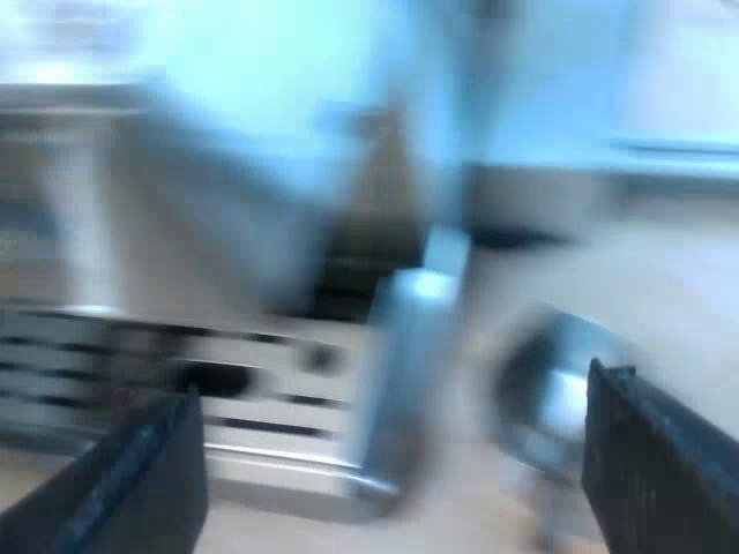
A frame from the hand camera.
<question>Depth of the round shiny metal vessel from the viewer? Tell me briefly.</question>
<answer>Close to 37.8 centimeters.</answer>
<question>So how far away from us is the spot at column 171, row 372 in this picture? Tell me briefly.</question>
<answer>The camera is 39.1 centimeters from the spot at column 171, row 372.</answer>
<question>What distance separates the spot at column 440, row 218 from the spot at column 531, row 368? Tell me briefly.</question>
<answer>Best guess: 9.9 centimeters.</answer>
